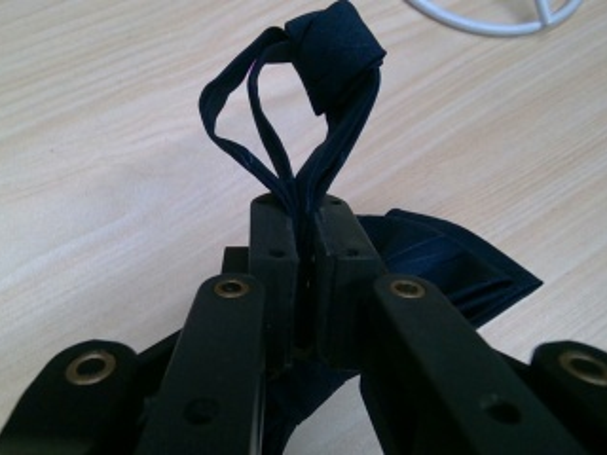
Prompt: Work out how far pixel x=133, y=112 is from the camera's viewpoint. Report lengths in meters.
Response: About 0.190 meters from the camera.

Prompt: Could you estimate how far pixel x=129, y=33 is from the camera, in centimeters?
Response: It's 20.3 centimeters away.

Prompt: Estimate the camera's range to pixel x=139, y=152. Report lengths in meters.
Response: Its depth is about 0.184 meters.

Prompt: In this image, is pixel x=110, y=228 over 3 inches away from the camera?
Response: yep

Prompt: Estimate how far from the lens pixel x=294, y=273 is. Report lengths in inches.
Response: I'd say 3.4 inches.

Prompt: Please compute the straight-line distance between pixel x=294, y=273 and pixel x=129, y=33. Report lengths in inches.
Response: Somewhere around 7.2 inches.

